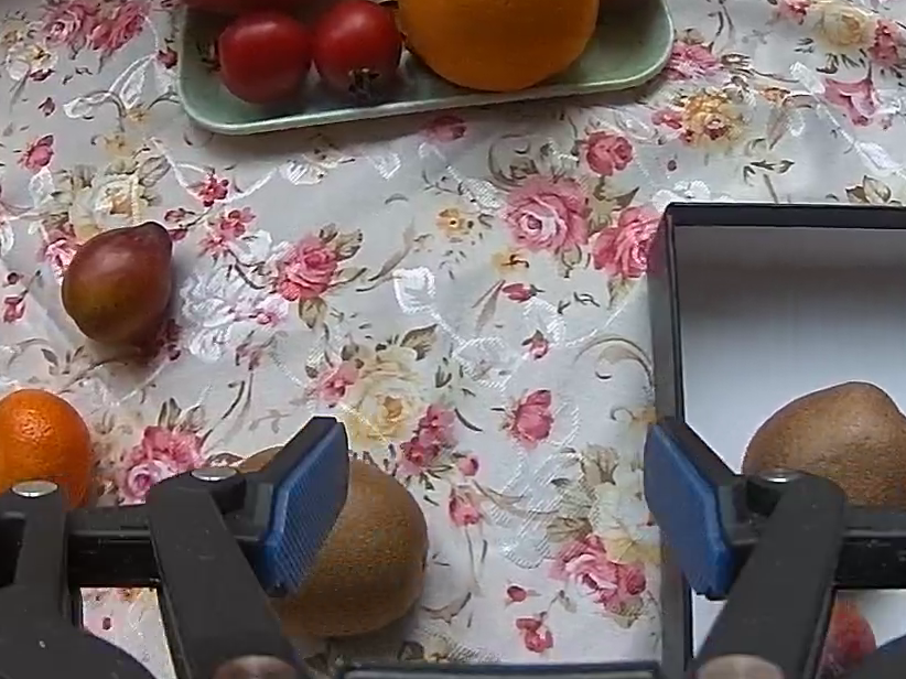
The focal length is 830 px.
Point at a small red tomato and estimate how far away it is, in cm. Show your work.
Position in the image: (263, 50)
Edges: (263, 11), (263, 104)
Apparent span = 104 - 11 = 93 px
Real span: about 3.2 cm
Depth = focal length * real span / apparent span = 830 * 3.2 / 93 = 28.6 cm
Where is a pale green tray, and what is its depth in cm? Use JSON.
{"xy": [632, 50], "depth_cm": 28.7}
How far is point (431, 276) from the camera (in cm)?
25.0
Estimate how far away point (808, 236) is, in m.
0.231
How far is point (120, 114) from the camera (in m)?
0.279
